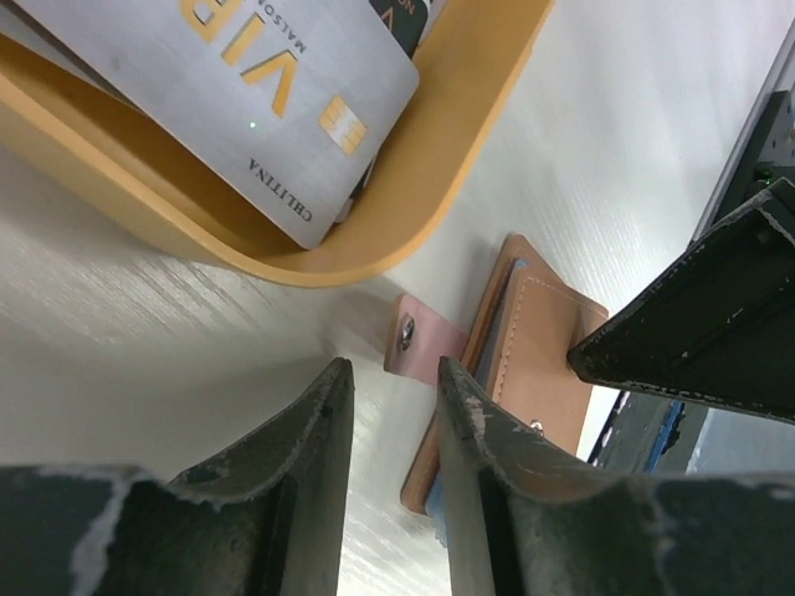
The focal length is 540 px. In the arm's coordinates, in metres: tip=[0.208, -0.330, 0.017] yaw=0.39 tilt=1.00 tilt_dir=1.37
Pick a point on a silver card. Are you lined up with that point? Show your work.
Silver card: pixel (272, 80)
Where the gripper would land if lowered vertically: (366, 359)
Gap right in the picture ≈ -0.042 m
Gap up in the picture ≈ 0.067 m
Picture right, in the arm's axes = (cos(yaw), sin(yaw)) = (cos(0.39), sin(0.39)) = (0.925, 0.380)
Picture up, in the arm's axes = (-sin(yaw), cos(yaw)) = (-0.380, 0.925)
Move = gap right × picture right + gap up × picture up = -0.042 × (0.925, 0.380) + 0.067 × (-0.380, 0.925) = (-0.064, 0.046) m
Target = tip + move = (0.208, -0.330) + (-0.064, 0.046) = (0.144, -0.284) m
Length of the move = √((-0.064)² + 0.046²) = 0.079 m
Lined up (within 0.02 m)? 0.079 ≥ 0.02, so no
